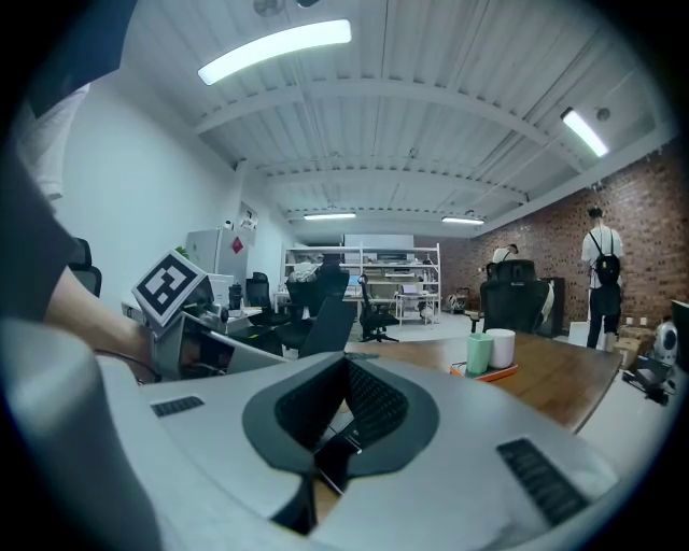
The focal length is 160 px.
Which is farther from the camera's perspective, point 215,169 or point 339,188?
point 339,188

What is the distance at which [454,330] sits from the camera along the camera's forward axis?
2.702 m

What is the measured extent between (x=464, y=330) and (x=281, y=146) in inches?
174.03

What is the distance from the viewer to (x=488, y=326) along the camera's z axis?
966 mm

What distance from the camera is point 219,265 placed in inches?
51.25

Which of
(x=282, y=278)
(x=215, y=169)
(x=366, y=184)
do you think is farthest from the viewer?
(x=282, y=278)

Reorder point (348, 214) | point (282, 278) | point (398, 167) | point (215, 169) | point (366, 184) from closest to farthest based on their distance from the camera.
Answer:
point (215, 169)
point (398, 167)
point (366, 184)
point (348, 214)
point (282, 278)

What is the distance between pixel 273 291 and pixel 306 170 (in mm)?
2550

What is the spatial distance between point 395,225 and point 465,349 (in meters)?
4.023

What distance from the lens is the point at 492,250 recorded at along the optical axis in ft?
11.021

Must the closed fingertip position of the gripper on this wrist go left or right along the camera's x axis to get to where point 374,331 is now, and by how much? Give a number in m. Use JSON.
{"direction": "right", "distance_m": 0.444}

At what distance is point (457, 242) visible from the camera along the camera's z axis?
15.031ft

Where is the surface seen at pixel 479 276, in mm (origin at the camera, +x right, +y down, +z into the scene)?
(3786, 78, 3840)

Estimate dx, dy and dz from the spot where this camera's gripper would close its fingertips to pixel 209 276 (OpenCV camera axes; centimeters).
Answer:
(-86.1, -3.6, 74.7)

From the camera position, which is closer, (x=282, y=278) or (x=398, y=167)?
(x=398, y=167)

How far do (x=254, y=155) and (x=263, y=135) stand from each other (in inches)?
18.22

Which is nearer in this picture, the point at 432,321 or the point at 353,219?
the point at 432,321

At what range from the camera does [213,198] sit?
171.6 cm

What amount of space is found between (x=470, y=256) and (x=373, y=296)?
341.1cm

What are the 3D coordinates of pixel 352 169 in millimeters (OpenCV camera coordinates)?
(110, -1735, 2439)

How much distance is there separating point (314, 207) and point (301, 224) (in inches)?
24.81

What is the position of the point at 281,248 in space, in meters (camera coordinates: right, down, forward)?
(-1.589, -0.623, 3.820)

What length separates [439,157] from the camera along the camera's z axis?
1932mm

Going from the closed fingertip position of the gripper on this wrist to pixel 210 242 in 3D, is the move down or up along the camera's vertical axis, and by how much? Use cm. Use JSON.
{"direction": "up", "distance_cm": 35.3}

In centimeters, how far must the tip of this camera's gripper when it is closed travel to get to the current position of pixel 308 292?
174.5

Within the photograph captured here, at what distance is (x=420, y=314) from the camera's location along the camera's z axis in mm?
3450

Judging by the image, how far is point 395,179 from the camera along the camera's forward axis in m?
2.404
